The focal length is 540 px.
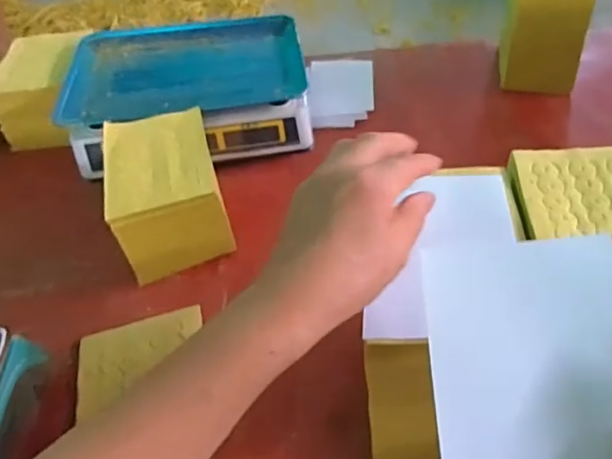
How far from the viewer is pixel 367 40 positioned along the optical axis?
2390 millimetres

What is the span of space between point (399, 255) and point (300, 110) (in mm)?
484

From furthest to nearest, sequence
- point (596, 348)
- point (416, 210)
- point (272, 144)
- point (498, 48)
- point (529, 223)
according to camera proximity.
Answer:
point (498, 48) > point (272, 144) > point (529, 223) > point (416, 210) > point (596, 348)

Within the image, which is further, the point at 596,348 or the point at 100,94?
the point at 100,94

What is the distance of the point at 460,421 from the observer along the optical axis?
0.924 feet

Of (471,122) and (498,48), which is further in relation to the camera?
(498,48)

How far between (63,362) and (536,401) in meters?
0.501

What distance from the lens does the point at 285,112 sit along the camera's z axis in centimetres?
75.3

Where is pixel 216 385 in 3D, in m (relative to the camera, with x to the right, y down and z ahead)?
(-0.040, 0.072, 0.276)

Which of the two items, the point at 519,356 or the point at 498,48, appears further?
the point at 498,48

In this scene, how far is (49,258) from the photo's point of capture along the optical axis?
725mm

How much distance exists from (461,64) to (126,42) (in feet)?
1.795

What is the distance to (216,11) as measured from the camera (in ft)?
8.995

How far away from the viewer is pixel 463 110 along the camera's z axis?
83.0 centimetres

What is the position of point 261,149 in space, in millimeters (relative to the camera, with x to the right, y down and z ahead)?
(-59, -114, 771)

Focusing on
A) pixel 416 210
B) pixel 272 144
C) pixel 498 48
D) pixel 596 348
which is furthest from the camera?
pixel 498 48

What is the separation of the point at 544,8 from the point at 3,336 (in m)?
0.779

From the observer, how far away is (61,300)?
686 millimetres

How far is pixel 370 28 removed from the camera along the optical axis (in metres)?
2.513

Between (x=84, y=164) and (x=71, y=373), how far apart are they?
0.280m

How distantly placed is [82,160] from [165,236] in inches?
8.37

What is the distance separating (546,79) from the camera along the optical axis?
2.648 ft

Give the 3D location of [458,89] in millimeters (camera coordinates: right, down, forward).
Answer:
(252, -233, 855)
